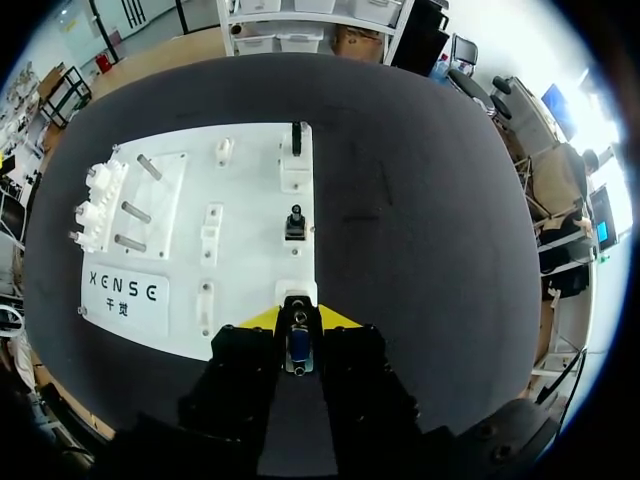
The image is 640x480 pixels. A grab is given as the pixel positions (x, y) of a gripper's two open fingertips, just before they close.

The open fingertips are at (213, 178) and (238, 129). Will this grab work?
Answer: Yes

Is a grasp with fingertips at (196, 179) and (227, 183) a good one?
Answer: No

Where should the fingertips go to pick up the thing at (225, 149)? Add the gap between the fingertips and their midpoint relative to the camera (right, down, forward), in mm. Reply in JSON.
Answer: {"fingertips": [[211, 150], [240, 154]], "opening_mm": 36, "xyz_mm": [-88, -86, 202]}

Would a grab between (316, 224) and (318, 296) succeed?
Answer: No

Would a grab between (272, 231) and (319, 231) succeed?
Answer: Yes

